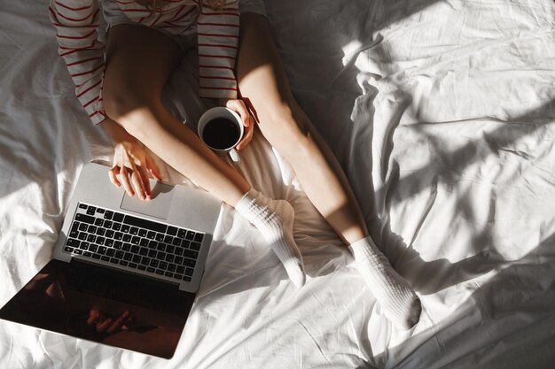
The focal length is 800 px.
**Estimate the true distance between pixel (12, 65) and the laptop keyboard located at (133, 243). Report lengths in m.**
0.48

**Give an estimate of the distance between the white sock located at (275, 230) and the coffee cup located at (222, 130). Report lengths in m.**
0.24

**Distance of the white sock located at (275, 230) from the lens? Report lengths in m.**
1.55

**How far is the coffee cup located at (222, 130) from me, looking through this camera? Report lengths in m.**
1.62

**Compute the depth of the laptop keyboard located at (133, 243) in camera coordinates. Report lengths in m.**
1.57

